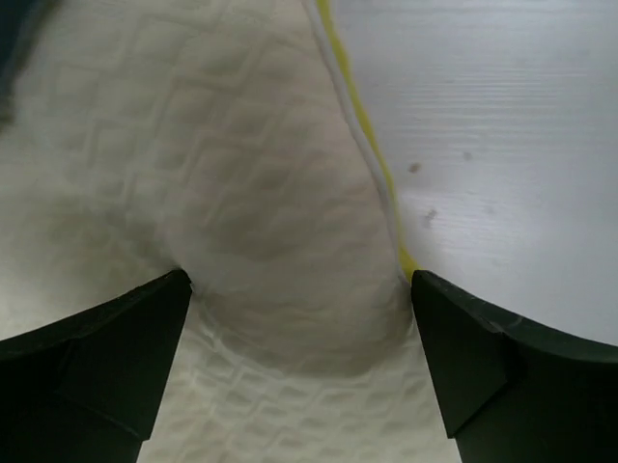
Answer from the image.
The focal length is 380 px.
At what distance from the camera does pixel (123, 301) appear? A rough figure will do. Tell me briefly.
Somewhere near 11 centimeters.
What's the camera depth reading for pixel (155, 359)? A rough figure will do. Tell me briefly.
Approximately 12 centimeters.
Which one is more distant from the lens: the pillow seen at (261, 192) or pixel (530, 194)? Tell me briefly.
Farther: pixel (530, 194)
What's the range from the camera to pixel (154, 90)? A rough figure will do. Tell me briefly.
About 12 centimeters.
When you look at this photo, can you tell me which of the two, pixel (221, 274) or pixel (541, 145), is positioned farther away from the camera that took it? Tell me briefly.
Probably pixel (541, 145).
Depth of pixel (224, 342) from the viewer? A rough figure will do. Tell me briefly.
Estimated at 15 centimeters.
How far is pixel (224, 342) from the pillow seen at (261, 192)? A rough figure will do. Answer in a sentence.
My estimate is 6 centimeters.
